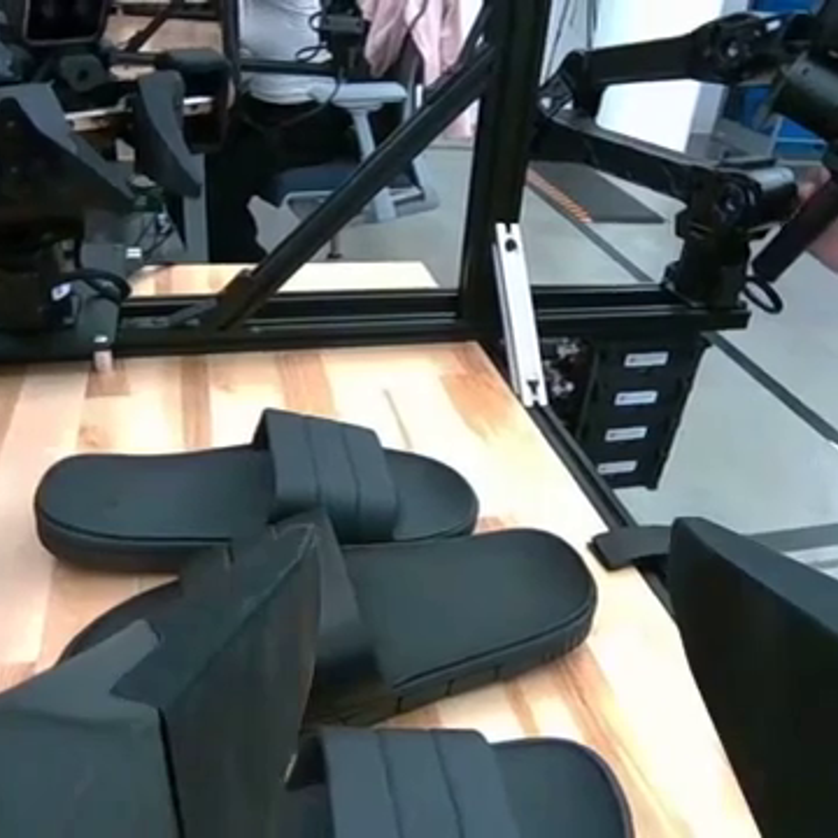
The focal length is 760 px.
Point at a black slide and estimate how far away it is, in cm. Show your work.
Location: (136, 510)
Opposite edges: (35, 513), (444, 464)
Span in pixels = √((444 - 35)² + (513 - 464)²) = 412 px
Real span ≈ 22.7 cm
Distance = focal length × real span / span in pixels = 760 × 22.7 / 412 = 41.9 cm
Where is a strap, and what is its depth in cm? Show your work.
Location: (331, 476)
Opposite edges: (274, 467), (396, 495)
Span in pixels = √((396 - 274)² + (495 - 467)²) = 125 px
Real span ≈ 6.7 cm
Distance = focal length × real span / span in pixels = 760 × 6.7 / 125 = 40.7 cm
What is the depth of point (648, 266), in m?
3.313
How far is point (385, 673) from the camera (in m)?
0.333
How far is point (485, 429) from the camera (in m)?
0.561
